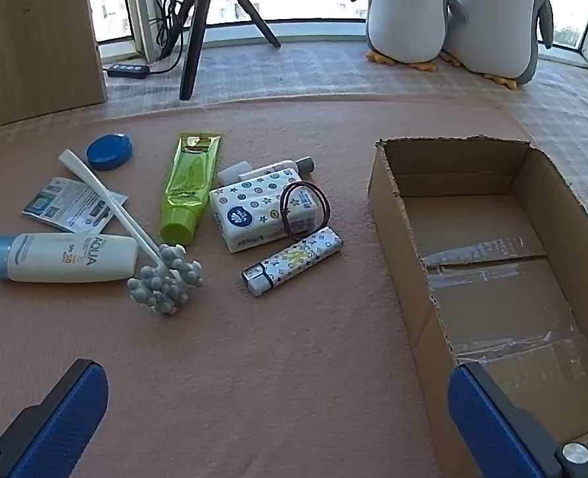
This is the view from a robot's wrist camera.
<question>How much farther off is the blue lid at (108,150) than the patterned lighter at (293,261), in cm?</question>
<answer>8.2 centimetres.</answer>
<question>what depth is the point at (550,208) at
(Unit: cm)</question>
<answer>31.7 centimetres.</answer>
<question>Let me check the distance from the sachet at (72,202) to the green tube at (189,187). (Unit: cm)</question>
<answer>11.7 centimetres.</answer>
